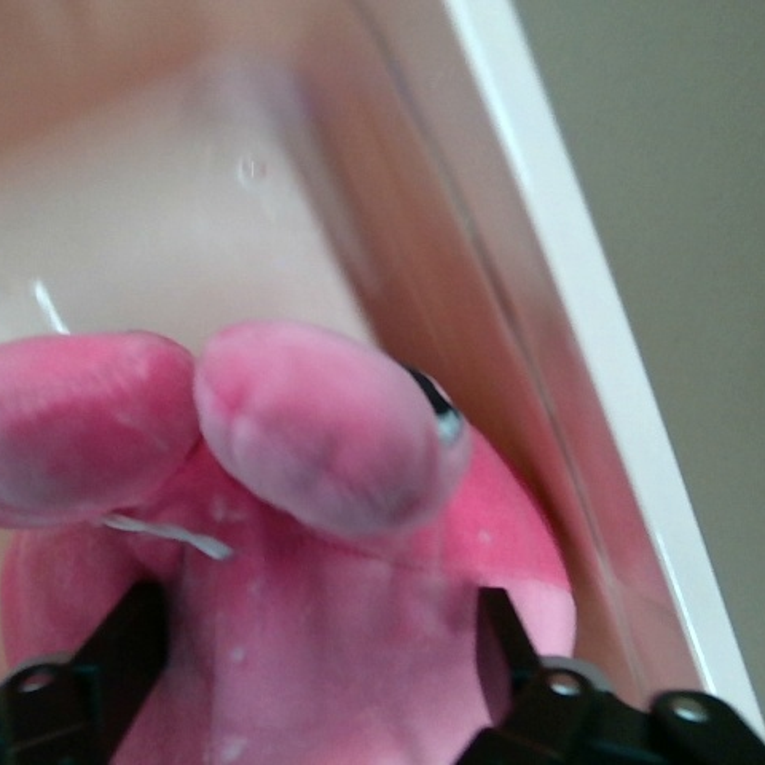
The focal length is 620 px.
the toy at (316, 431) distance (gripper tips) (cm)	7.0
